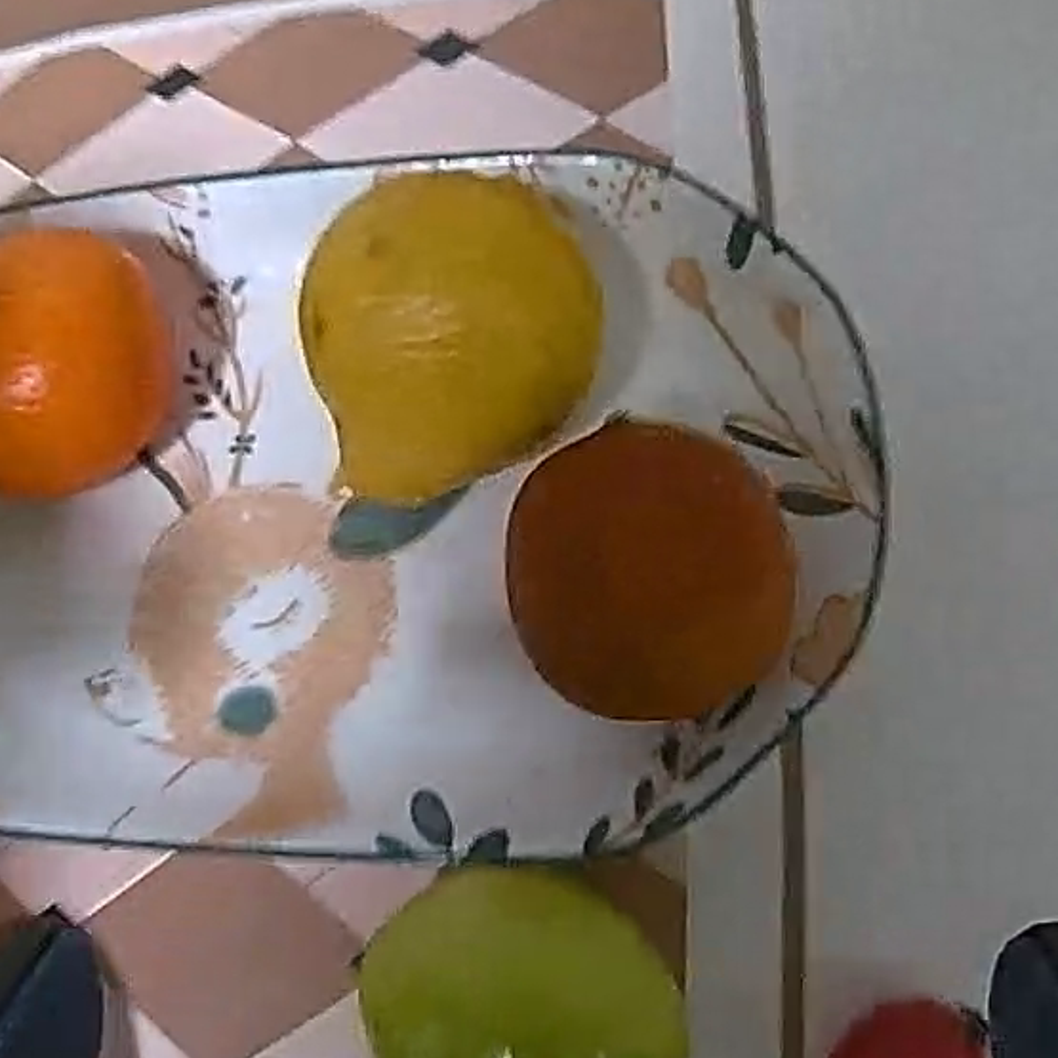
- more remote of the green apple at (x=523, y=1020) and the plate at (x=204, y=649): plate
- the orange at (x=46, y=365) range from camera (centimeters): 23
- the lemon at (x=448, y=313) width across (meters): 0.06
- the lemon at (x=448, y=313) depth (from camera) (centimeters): 21
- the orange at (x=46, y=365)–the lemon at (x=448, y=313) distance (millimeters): 90
